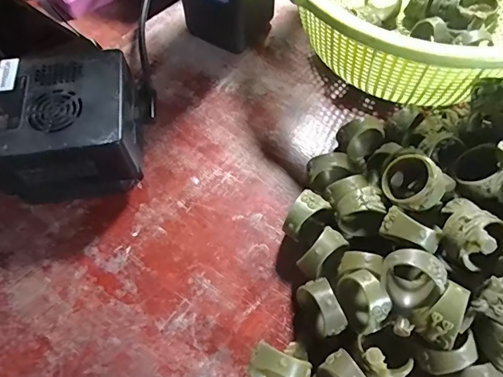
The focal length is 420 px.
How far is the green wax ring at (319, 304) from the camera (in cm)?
20.6
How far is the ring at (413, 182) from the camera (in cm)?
21.7
